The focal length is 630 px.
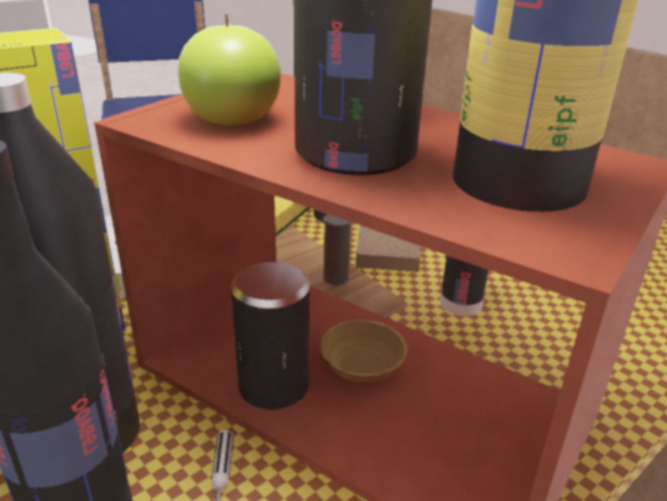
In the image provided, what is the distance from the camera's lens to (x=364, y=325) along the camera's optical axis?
2.095ft

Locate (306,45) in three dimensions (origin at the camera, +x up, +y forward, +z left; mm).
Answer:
(126, 388, 17)

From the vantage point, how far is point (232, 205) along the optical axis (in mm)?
655

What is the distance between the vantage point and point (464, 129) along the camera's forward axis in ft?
1.289

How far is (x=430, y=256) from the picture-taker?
2.701 feet

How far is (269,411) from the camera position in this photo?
56.4 cm

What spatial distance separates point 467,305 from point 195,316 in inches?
11.83

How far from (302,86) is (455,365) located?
1.119 feet

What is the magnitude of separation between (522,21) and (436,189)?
114 millimetres

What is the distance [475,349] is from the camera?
2.176 feet

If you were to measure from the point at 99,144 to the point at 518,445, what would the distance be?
431 mm

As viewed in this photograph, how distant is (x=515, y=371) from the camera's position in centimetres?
61.8

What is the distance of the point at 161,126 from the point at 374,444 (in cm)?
31.5

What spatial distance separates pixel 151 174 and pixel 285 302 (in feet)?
0.551

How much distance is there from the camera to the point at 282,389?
0.549 meters

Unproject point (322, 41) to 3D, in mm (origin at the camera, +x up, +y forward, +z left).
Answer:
(125, 378, 6)

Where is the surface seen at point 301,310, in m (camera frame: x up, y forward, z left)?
(-0.050, 0.521, 0.027)

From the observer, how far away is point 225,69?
1.471 feet
